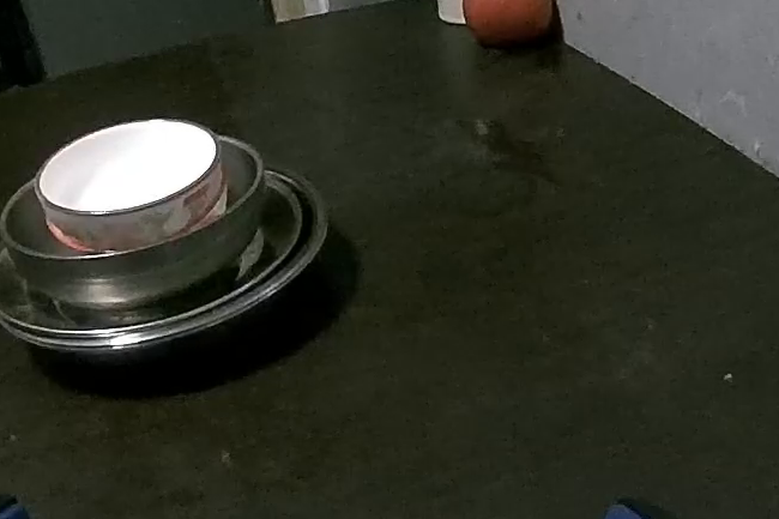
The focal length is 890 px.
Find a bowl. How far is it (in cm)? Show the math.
Location: (128, 186)
Edges: (45, 214), (218, 154)
Size in the image = sqrt((218 - 45)^2 + (214 - 154)^2) = 183 px
True size ≈ 8.3 cm
Distance from the camera = focal length * true size / size in the image = 890 * 8.3 / 183 = 40.4 cm
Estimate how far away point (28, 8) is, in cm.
133.6
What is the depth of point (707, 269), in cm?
38.9
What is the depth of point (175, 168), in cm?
39.7
